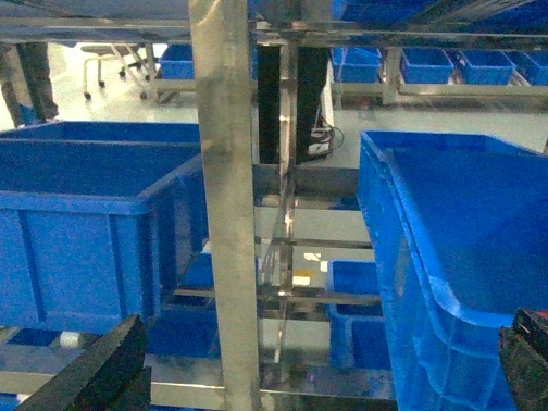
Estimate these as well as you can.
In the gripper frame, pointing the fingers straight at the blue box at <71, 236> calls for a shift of 241mm to the left and 185mm down.
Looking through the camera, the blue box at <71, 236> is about 471mm away.
